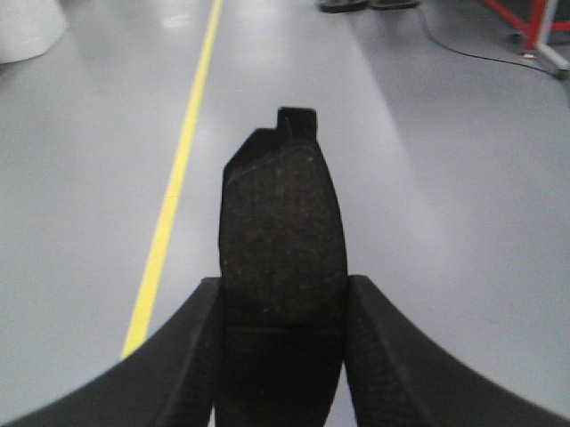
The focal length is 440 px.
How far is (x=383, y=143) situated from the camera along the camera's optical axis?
76.99 inches

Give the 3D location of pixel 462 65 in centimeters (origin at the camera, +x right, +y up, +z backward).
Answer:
(100.7, 76.1, -249.5)

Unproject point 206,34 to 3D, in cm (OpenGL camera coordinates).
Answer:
(-56.5, 120.9, -321.4)

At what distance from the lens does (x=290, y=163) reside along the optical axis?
0.13 m

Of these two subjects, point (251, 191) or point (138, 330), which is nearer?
point (251, 191)

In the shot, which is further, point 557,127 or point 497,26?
point 497,26

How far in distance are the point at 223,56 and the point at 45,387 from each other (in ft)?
7.28

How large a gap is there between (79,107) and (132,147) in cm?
61.1

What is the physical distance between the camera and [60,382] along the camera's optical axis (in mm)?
1198

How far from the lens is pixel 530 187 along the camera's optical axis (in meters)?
1.65

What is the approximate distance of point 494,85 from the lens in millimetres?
2273

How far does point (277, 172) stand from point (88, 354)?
1.33 meters

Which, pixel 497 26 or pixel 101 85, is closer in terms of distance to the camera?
pixel 101 85

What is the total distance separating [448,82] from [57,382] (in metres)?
2.19

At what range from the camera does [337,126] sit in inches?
82.54

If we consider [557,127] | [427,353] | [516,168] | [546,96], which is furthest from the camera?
[546,96]

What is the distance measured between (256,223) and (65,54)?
349.8 centimetres

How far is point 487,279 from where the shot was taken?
1.35 meters

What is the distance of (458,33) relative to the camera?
9.347 ft

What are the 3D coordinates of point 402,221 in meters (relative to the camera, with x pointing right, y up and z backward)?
(0.421, -0.076, -1.572)

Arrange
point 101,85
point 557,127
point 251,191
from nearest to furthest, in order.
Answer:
point 251,191, point 557,127, point 101,85

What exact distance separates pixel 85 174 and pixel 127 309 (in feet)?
2.70

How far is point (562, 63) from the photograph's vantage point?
2286 millimetres
